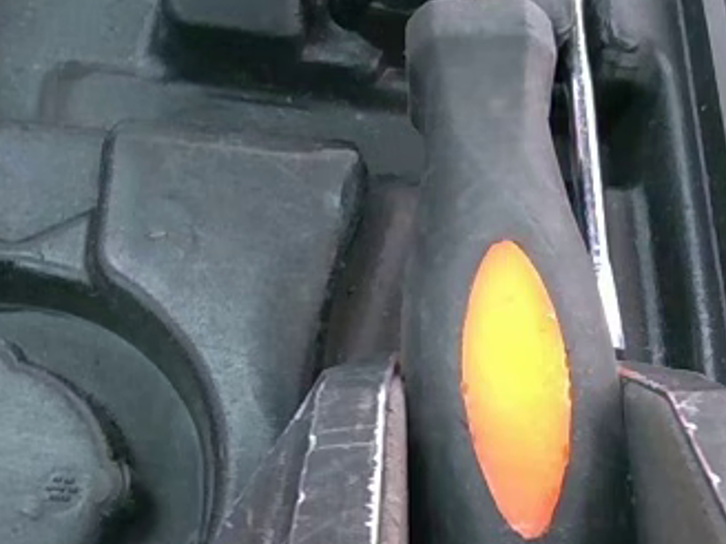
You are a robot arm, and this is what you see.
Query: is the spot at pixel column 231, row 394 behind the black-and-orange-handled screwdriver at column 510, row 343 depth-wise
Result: Yes
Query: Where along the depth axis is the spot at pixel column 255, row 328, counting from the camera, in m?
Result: Somewhere near 0.11 m.
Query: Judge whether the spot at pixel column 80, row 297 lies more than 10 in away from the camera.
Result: No
